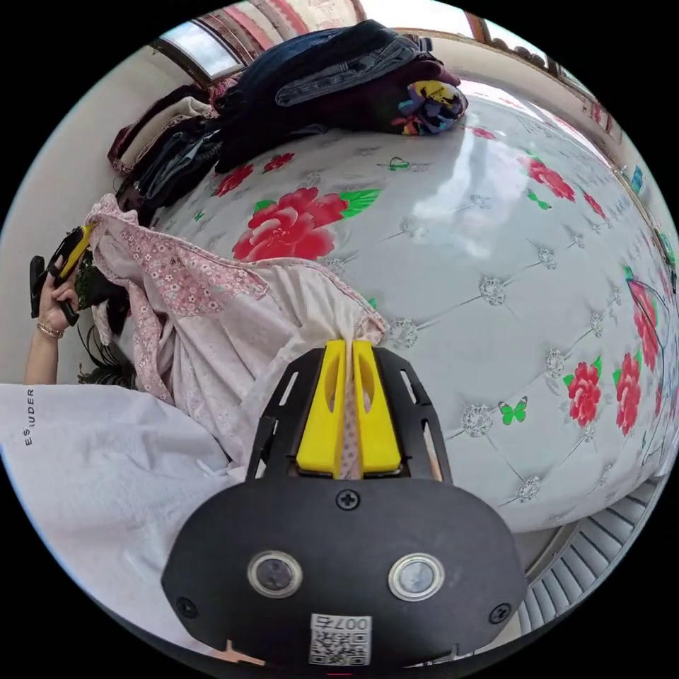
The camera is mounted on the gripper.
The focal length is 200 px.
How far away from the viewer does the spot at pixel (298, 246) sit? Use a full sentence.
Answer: The estimated depth of the spot at pixel (298, 246) from the camera is 0.301 m.
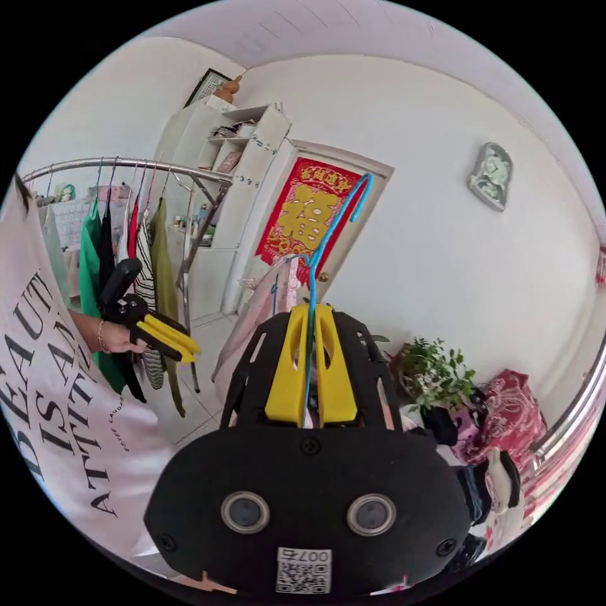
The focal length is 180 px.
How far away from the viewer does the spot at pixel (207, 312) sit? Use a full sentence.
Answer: The estimated depth of the spot at pixel (207, 312) from the camera is 1.705 m.
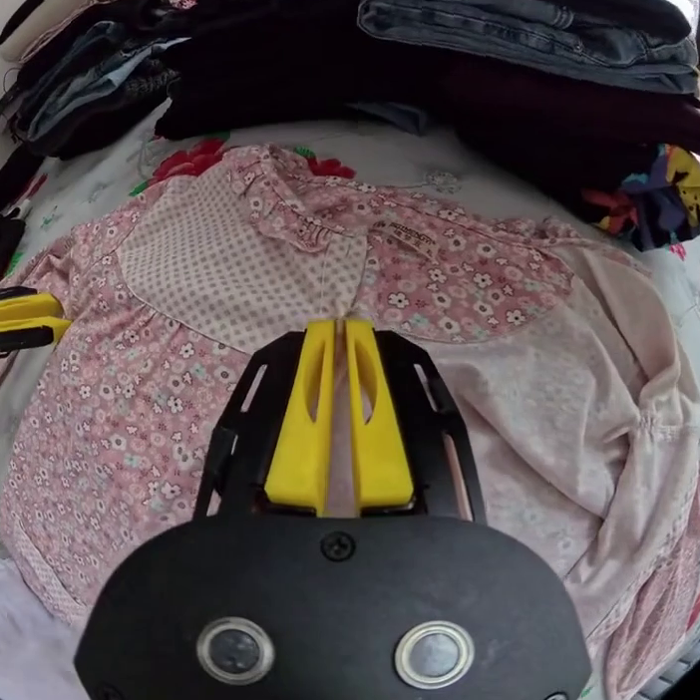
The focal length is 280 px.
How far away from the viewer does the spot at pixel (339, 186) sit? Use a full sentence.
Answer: The estimated depth of the spot at pixel (339, 186) from the camera is 0.191 m.
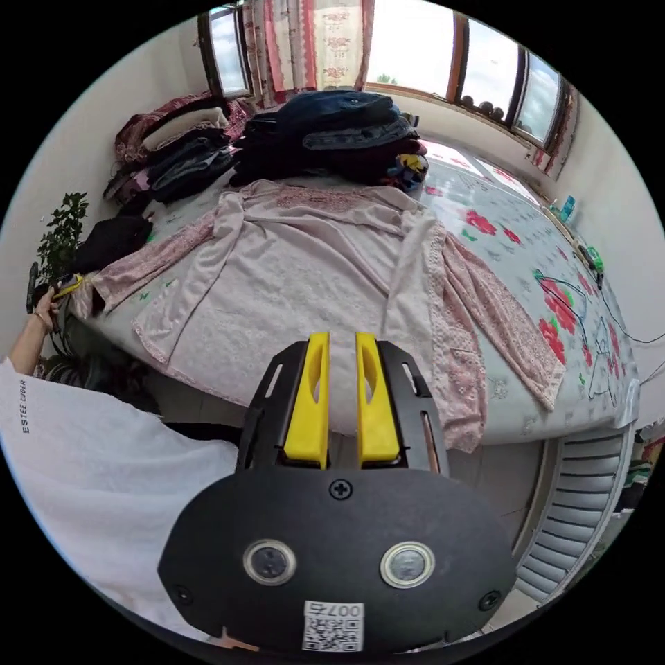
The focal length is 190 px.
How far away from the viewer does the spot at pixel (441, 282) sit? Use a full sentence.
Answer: The estimated depth of the spot at pixel (441, 282) from the camera is 0.318 m.
